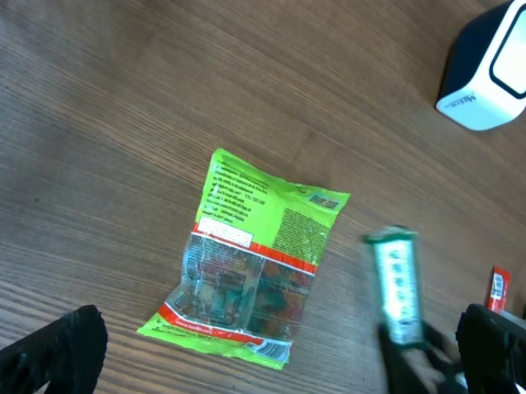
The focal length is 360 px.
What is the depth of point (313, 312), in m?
0.358
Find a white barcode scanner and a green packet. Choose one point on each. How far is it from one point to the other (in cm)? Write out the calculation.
White barcode scanner: pixel (504, 48), depth: about 37.2 cm
Green packet: pixel (228, 314), depth: about 28.9 cm
Difference across the image: about 37.5 cm
Depth difference = 37.2 - 28.9 = 8.3 cm
Distance = sqrt(difference across the image^2 + depth difference^2) = sqrt(37.5^2 + 8.3^2) = 38.4 cm
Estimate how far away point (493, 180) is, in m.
0.477
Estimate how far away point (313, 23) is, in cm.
36.0
